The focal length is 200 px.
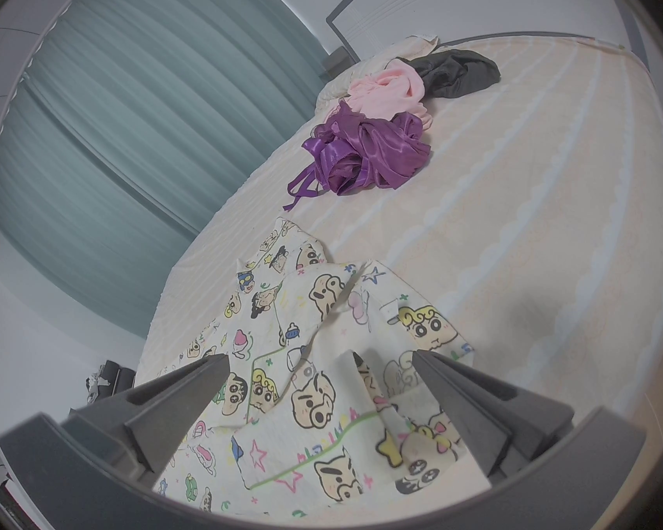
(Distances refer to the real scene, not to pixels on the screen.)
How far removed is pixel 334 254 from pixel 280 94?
150.5 centimetres

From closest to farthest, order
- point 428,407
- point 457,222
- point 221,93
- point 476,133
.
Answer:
point 428,407 → point 457,222 → point 476,133 → point 221,93

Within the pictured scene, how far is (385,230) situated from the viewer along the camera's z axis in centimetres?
22.9

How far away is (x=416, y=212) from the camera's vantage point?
0.216 m

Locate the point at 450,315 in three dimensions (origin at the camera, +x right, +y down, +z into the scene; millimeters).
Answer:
(92, 39, 143)

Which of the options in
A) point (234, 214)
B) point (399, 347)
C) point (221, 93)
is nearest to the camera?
point (399, 347)

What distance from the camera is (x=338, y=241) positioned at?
0.879 feet

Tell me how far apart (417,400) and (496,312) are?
0.272 feet

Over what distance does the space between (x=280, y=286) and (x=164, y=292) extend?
3.926 ft

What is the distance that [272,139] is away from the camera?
1.277 metres

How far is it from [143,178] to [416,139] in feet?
5.674

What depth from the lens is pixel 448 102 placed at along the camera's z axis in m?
0.295

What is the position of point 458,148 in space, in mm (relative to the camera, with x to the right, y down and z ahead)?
(177, -155, 225)

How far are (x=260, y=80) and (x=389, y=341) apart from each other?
5.433 ft

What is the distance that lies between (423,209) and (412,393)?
0.182m

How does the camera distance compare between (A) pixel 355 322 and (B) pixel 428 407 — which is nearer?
(B) pixel 428 407

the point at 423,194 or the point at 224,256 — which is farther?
the point at 224,256

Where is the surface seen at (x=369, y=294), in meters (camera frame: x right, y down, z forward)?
(0.035, 0.027, 0.183)

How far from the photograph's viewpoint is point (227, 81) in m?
0.921

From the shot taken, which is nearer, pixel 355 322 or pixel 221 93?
pixel 355 322

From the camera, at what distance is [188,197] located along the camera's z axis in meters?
1.245

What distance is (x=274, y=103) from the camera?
3.723 feet

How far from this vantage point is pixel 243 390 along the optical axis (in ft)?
0.692
